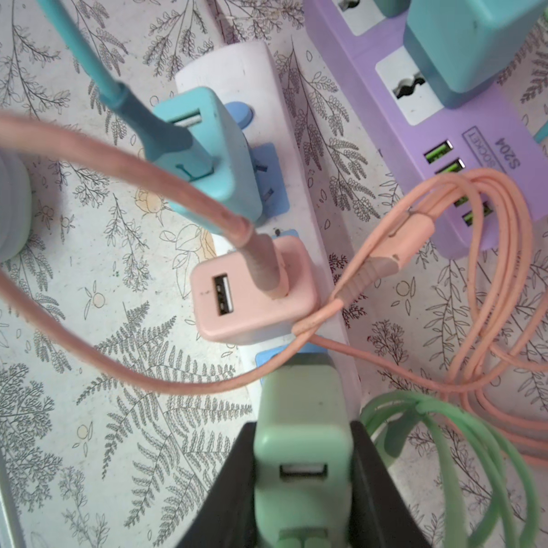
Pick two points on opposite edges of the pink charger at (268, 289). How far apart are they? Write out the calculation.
Physical size ≈ 4.0 cm
Endpoints: (194, 311), (313, 277)
Size in pixels = √((313 − 194)² + (311 − 277)²) = 124 px
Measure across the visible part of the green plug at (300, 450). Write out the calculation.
Physical size ≈ 2.5 cm
Endpoints: (253, 450), (353, 450)
Size in pixels = 353 − 253 = 100 px
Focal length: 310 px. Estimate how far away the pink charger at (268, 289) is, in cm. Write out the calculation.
Depth = focal length × physical size ÷ size in pixels = 310 × 4.0 ÷ 124 = 10.0 cm
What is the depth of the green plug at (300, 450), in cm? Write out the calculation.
Depth = focal length × physical size ÷ size in pixels = 310 × 2.5 ÷ 100 = 7.8 cm
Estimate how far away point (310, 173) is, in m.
0.176
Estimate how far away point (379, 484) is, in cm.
6.9
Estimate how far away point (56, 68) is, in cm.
20.2
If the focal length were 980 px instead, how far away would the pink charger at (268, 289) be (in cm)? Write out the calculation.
Depth = focal length × physical size ÷ size in pixels = 980 × 4.0 ÷ 124 = 31.6 cm
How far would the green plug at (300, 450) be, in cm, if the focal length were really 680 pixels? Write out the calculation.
Depth = focal length × physical size ÷ size in pixels = 680 × 2.5 ÷ 100 = 17.0 cm
